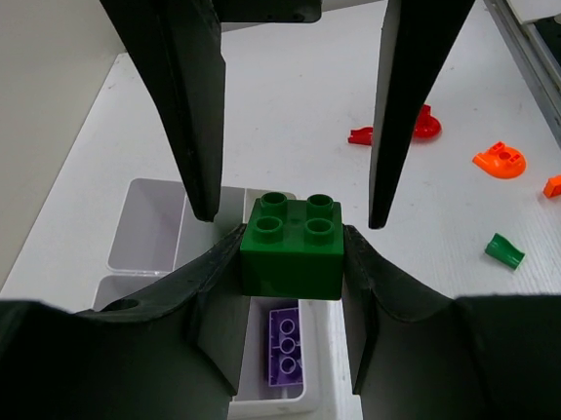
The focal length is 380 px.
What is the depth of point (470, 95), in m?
0.510
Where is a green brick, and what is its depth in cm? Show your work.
Pixel: (292, 244)
Edge pixels: (241, 243), (343, 248)
Span in the image = √((343 - 241)² + (248 - 243)²) = 102 px
True span ≈ 3.1 cm
Depth = focal length × true span / span in the image = 380 × 3.1 / 102 = 11.5 cm
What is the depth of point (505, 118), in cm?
47.5
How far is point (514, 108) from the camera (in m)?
0.482
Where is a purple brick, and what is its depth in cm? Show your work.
Pixel: (283, 357)
Edge pixels: (285, 309), (285, 386)
Span in the image = 386 - 309 = 77 px
True span ≈ 6.2 cm
Depth = focal length × true span / span in the image = 380 × 6.2 / 77 = 30.6 cm
